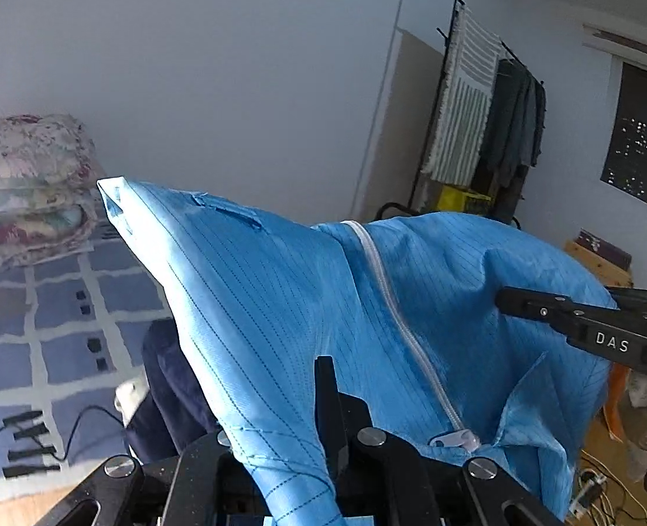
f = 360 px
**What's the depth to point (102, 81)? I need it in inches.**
36.6

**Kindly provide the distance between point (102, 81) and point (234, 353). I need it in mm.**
1274

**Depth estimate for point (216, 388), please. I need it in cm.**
7.7

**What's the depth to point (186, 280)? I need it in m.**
0.086

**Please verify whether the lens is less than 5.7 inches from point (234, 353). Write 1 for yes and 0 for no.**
1

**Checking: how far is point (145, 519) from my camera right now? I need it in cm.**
5.7

